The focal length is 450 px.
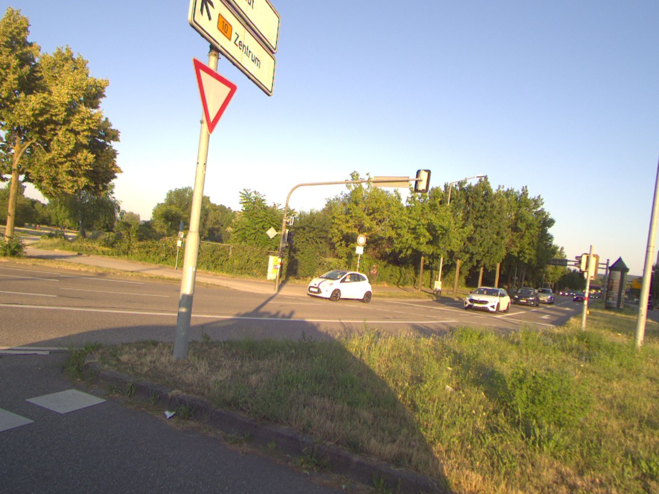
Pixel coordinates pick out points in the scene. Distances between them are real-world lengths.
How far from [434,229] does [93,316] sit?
94.1 ft

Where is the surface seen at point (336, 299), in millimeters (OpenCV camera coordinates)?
(311, 2409, 21430)

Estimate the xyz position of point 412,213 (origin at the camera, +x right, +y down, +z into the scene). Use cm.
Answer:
(644, -246, 3573)

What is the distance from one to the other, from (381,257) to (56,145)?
29997 millimetres

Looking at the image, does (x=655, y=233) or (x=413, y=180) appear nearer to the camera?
(x=655, y=233)

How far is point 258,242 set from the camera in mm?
31592

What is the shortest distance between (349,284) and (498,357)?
13.8 metres

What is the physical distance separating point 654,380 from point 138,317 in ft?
32.1

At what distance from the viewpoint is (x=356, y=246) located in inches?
1337

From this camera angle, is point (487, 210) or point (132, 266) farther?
point (487, 210)

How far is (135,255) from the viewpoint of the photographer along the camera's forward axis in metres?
32.4

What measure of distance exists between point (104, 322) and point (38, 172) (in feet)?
48.2

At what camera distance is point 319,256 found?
113 ft

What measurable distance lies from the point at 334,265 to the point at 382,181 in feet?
50.2

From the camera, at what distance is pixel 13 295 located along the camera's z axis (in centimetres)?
993

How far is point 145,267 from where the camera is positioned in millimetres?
25053

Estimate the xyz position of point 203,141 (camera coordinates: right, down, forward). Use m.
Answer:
(-1.51, -1.21, 5.40)

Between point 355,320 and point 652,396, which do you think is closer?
point 652,396

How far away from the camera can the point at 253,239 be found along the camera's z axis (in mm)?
31929

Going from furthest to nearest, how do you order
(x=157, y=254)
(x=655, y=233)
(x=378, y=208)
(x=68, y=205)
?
(x=68, y=205) → (x=378, y=208) → (x=157, y=254) → (x=655, y=233)

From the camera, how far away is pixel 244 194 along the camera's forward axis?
33091 millimetres

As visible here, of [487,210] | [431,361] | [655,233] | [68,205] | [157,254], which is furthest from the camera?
[68,205]

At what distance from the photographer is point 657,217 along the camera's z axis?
13.0 metres
